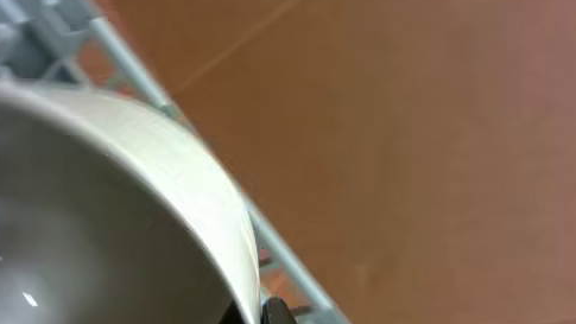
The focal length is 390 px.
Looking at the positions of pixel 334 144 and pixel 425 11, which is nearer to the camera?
pixel 425 11

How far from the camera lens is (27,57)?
9.16 inches

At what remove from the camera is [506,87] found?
0.322 m

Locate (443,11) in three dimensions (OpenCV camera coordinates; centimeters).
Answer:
(12.1, -11.8, 31.5)

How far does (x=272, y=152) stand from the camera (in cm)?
39.8

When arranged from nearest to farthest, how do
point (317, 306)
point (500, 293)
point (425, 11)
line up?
point (317, 306), point (425, 11), point (500, 293)

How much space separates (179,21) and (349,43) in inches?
6.52

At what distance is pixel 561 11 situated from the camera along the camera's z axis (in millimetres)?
294

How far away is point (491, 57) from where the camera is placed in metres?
0.317

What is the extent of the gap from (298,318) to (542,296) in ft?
0.796

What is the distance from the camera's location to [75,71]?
23.5 cm

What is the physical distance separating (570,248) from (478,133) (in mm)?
133

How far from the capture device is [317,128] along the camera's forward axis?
1.235 feet

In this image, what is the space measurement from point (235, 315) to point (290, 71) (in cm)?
30.8

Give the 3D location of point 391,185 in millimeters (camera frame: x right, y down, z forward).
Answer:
(98, 23, 377)

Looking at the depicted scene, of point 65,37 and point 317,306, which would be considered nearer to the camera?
point 65,37

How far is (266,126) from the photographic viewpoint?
0.390 meters

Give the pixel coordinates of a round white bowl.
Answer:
[58,202]
